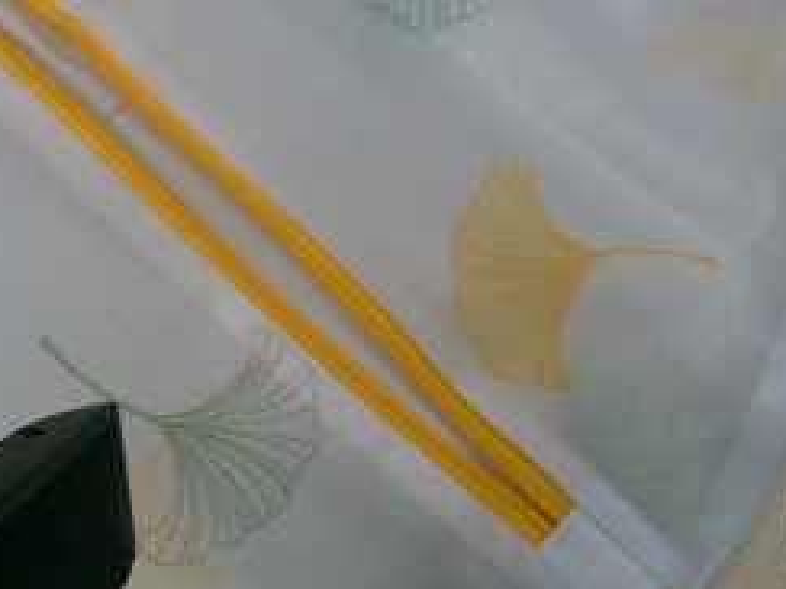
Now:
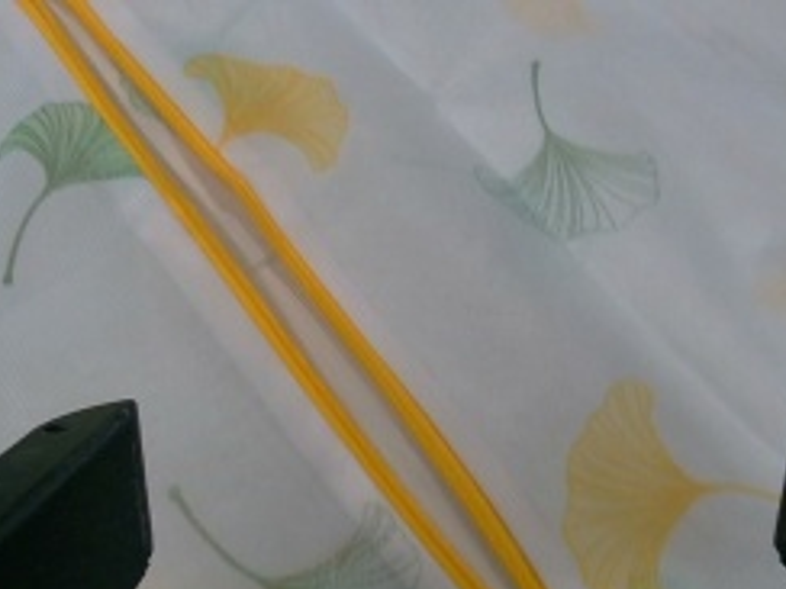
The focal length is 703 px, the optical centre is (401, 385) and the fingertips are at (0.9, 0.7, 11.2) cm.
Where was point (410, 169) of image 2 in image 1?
out of view
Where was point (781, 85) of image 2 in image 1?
out of view
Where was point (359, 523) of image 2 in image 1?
[248, 349]
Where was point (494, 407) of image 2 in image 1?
[368, 208]
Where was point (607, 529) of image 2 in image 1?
[502, 312]
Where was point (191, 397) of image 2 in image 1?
[57, 251]
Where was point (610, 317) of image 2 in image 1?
[484, 101]
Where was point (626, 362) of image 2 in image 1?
[503, 141]
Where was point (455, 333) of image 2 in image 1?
[324, 145]
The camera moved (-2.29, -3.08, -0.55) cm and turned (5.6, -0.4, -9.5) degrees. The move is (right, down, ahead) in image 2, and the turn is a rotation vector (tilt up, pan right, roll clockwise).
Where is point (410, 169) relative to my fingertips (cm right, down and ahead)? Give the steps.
Same point in image 1: out of view, so can't triangulate
Estimated depth ≈ 19.8 cm
Right of the camera = (x - centre x) × depth / focal length = (410 - 401) × 19.8 / 703 = 0.3 cm
Down from the camera = (y - centre y) × depth / focal length = (169 - 385) × 19.8 / 703 = -6.1 cm
Offset = (right, down, depth) - fingertips = (0.3, -6.1, 19.8) - (0.9, 0.7, 11.2) = (-0.6, -6.8, 8.6) cm
Between the fingers? no
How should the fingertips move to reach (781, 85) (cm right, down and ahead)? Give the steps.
Same point in image 1: out of view, so can't triangulate
Estimated depth ≈ 21.9 cm
Right of the camera ≈ 12.0 cm
Down from the camera ≈ -9.5 cm
Offset = (right, down, depth) - fingertips = (12.0, -9.5, 21.9) - (0.9, 0.7, 11.2) = (11.1, -10.2, 10.7) cm
Between the fingers? no
